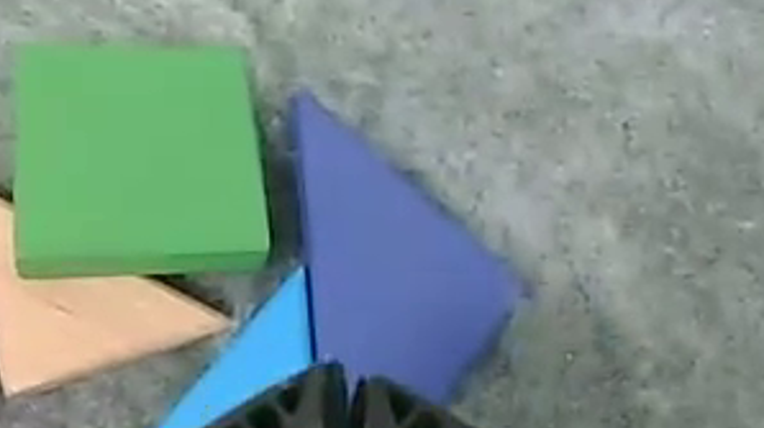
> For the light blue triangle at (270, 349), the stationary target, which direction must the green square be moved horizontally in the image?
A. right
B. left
A. right
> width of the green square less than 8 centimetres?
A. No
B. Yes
B. Yes
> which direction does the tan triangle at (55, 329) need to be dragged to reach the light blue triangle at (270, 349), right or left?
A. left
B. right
B. right
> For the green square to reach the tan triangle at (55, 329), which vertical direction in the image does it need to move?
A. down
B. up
A. down
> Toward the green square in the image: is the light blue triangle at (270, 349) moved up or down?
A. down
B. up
B. up
